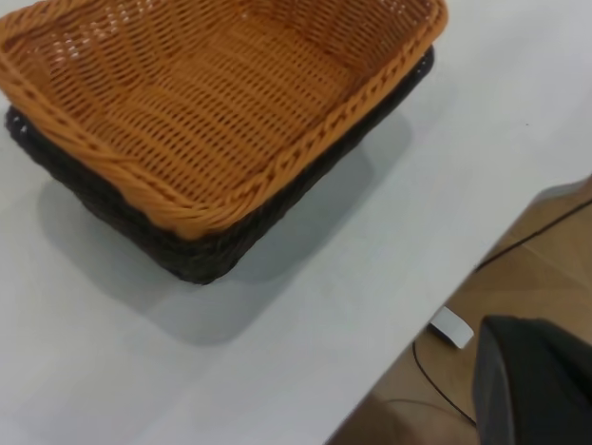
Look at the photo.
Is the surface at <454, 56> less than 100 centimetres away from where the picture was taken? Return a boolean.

True

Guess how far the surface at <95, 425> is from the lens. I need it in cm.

39.9

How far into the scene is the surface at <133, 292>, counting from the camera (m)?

0.460

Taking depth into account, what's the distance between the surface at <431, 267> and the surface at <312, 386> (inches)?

5.8

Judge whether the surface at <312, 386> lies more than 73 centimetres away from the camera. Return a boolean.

False

